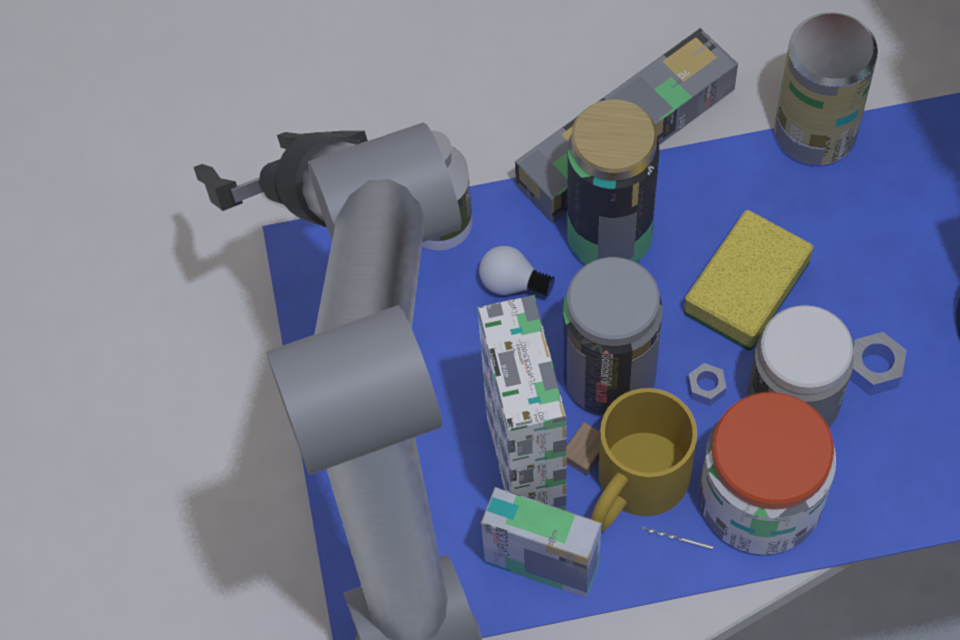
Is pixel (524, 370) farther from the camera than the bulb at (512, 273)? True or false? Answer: False.
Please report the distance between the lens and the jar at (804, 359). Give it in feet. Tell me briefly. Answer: The camera depth at the jar at (804, 359) is 4.5 feet.
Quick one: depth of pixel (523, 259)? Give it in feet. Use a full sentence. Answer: Seen from the camera, pixel (523, 259) lies at a depth of 4.9 feet.
